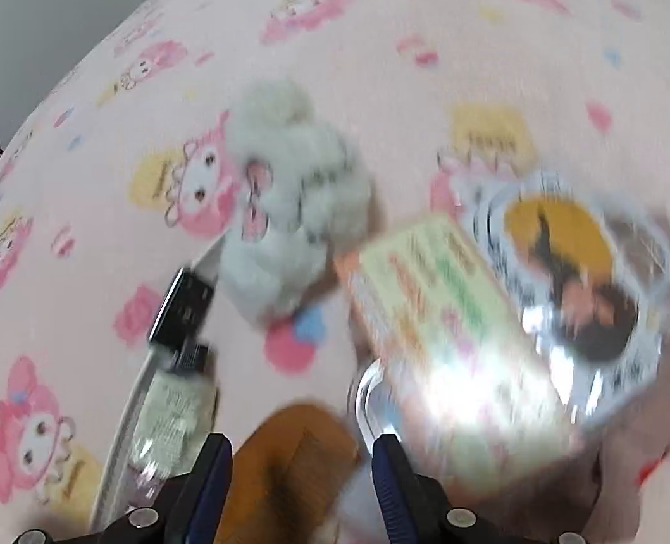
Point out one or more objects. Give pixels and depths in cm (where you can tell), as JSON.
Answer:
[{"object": "blanket", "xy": [560, 36]}, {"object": "tube", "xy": [174, 415], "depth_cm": 14.4}, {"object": "comb", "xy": [281, 498], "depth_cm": 11.8}]

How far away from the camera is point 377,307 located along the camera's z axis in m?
0.136

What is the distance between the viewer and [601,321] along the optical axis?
0.105m

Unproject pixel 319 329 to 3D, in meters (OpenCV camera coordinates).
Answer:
(-0.006, 0.022, 0.151)

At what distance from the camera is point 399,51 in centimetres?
19.3

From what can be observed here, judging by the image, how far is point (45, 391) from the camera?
6.30 inches

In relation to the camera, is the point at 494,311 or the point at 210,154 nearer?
the point at 494,311

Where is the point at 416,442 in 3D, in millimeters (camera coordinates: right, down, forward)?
(26, 52, 112)

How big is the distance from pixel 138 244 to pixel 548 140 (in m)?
0.207

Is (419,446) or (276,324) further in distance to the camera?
(276,324)

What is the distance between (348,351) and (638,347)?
10.5cm

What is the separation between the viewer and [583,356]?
10.4 cm

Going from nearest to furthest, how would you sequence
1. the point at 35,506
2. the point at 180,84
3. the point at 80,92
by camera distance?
the point at 35,506 → the point at 180,84 → the point at 80,92

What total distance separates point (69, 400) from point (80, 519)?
0.062 m

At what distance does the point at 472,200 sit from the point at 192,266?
12.4 centimetres

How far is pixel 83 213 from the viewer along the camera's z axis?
21.2 centimetres

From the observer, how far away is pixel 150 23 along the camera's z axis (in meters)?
0.387

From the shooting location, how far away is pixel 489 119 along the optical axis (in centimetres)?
16.4
